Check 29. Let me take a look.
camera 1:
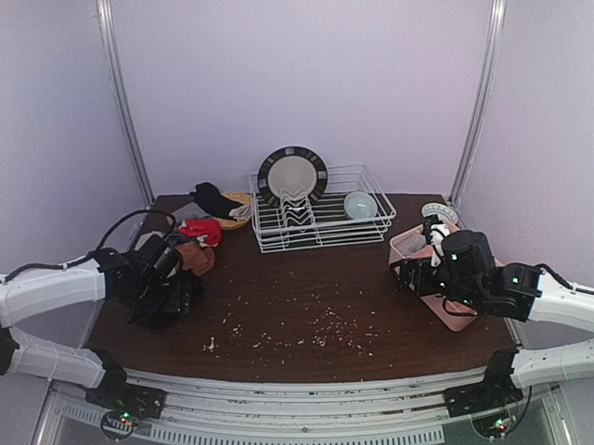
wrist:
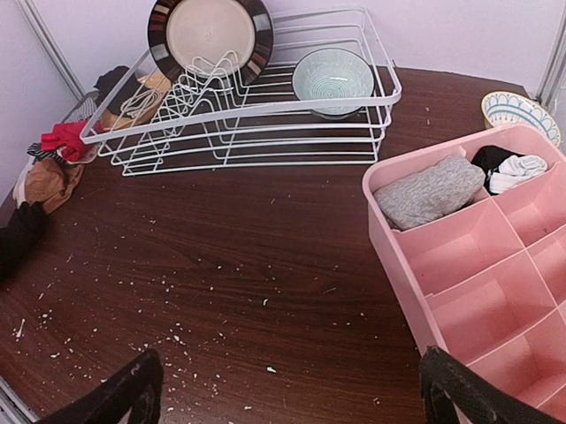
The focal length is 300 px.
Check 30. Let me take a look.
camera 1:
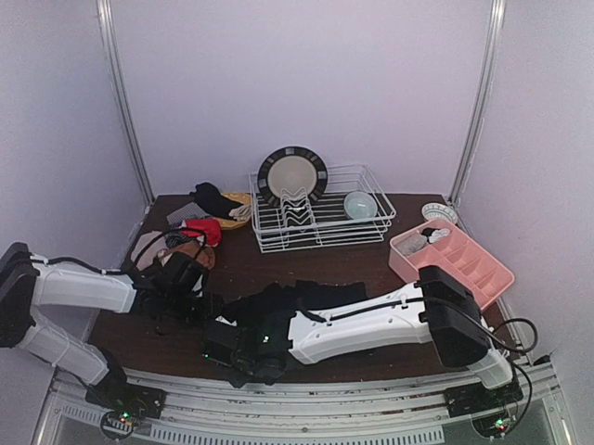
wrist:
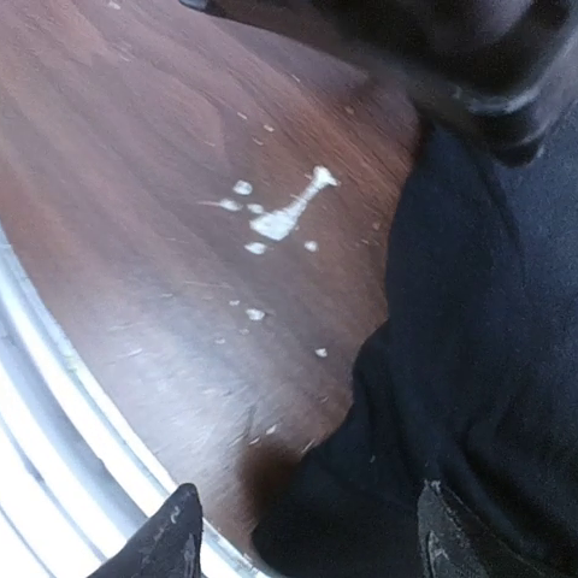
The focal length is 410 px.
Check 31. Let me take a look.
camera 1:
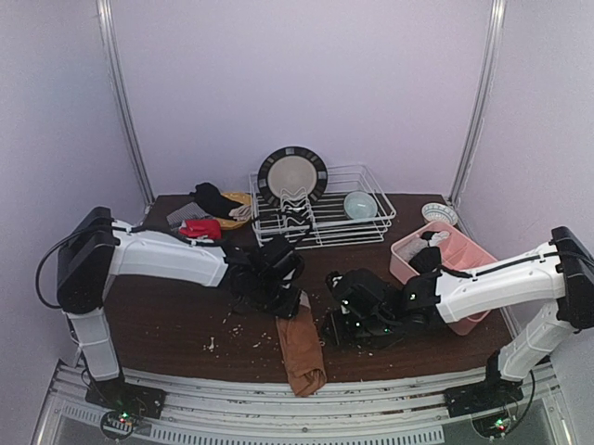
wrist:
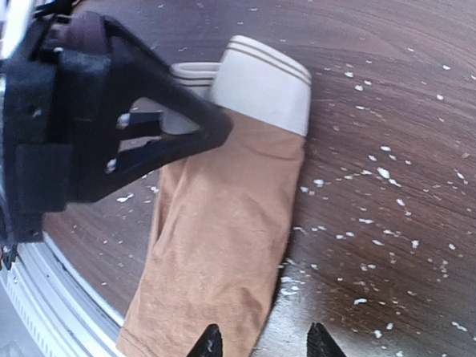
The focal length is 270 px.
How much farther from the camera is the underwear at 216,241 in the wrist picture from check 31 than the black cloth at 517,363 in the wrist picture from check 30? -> 3.3 centimeters
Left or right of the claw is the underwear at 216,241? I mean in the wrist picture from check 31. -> left
